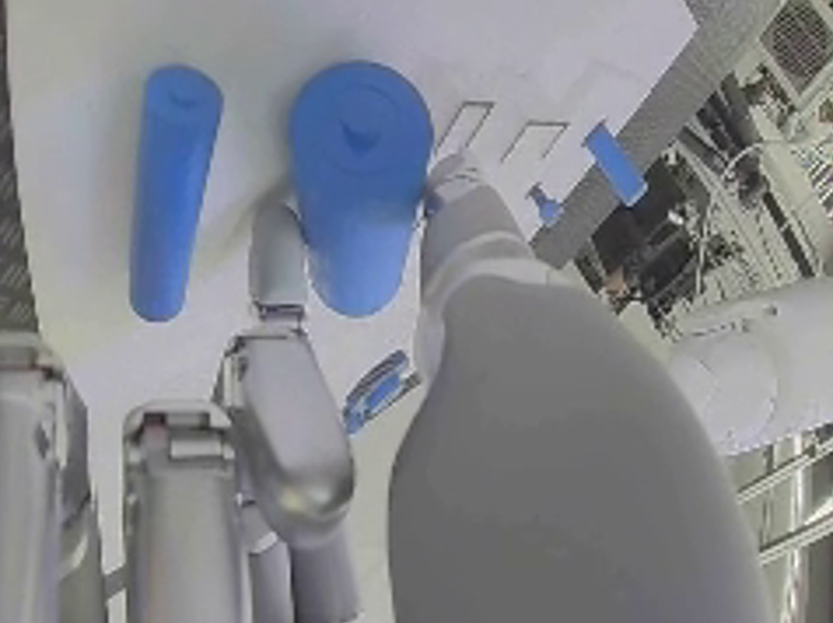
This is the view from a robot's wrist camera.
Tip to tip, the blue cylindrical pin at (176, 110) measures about 5 cm.
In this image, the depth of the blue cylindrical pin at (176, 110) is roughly 7 cm.
